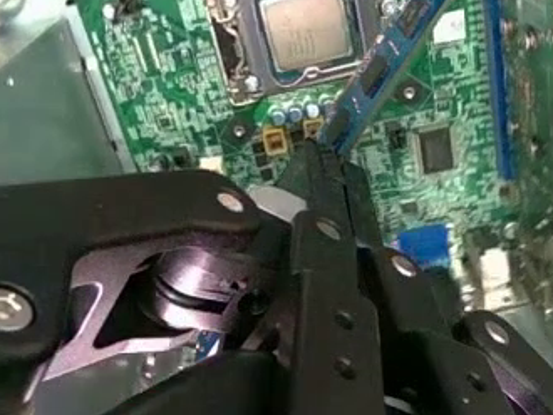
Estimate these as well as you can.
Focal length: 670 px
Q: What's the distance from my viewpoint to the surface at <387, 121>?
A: The surface at <387, 121> sits about 29.1 centimeters away.
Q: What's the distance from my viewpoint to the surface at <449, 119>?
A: The surface at <449, 119> sits about 29.2 centimeters away.
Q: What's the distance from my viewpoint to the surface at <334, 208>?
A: The surface at <334, 208> sits about 13.9 centimeters away.
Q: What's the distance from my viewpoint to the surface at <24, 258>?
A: The surface at <24, 258> sits about 8.2 centimeters away.
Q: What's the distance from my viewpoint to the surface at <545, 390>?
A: The surface at <545, 390> sits about 11.2 centimeters away.
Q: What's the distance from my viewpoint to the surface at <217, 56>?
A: The surface at <217, 56> sits about 27.6 centimeters away.
